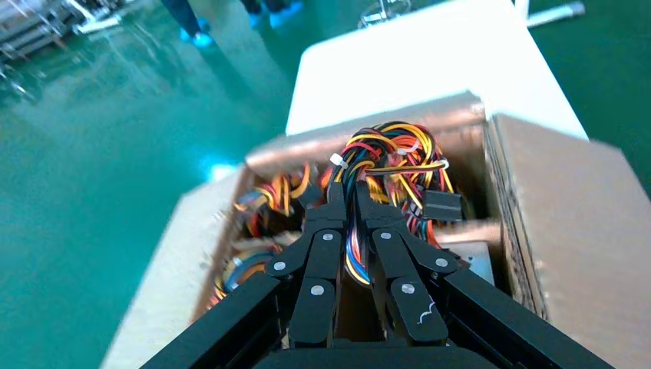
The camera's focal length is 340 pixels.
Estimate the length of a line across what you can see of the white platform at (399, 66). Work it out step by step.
Actual size ≈ 66.3 cm
Opposite edges: (300, 65), (549, 69)
Apparent size = √((549 - 300)² + (69 - 65)²) = 249 px
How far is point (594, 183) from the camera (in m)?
0.259
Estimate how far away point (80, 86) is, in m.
3.494
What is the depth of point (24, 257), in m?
2.005
